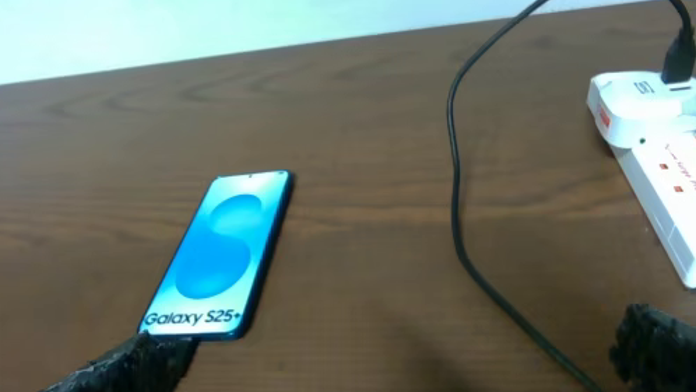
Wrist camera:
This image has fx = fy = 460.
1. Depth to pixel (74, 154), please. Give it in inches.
It's roughly 19.9 in from the lens.
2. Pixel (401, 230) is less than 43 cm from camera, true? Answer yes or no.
yes
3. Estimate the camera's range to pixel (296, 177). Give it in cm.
That's 39.4 cm.
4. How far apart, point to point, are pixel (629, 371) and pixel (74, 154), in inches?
Somewhere around 21.7 in.
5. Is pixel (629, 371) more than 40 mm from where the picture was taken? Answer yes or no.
yes
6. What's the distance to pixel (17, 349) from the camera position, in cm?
Around 31.5 cm.
